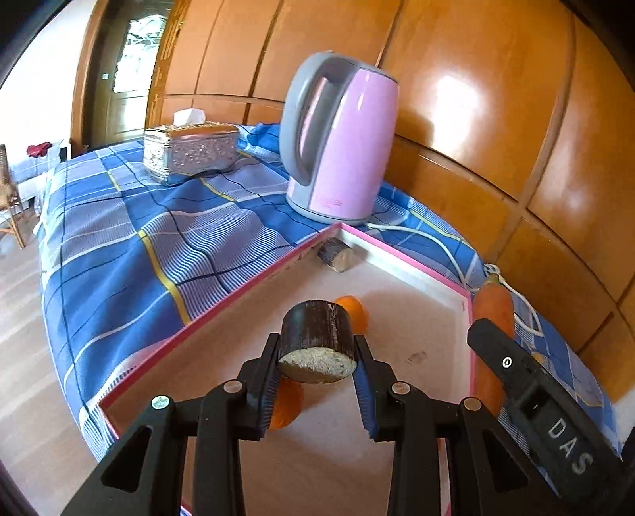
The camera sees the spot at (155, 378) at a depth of 111 mm.
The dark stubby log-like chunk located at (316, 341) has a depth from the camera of 93 mm.
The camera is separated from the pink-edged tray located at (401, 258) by 279 mm.
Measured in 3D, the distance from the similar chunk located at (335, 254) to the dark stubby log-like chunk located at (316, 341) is 160 mm.
